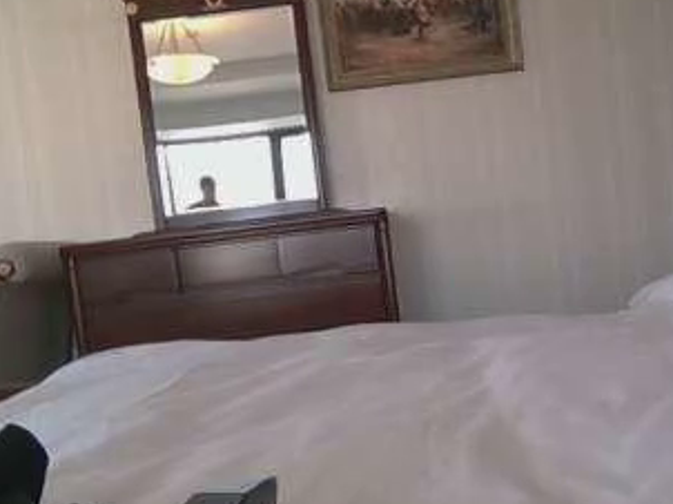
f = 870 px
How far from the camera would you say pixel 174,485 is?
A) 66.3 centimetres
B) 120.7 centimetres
A
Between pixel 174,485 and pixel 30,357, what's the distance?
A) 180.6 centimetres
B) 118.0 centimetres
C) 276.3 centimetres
C
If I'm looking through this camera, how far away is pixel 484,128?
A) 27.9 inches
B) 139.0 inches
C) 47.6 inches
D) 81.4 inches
B
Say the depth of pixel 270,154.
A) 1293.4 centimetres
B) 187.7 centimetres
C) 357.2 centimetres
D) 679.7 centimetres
C
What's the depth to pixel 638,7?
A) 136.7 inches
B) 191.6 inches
A
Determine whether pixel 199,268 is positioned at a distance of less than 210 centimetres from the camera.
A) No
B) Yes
A
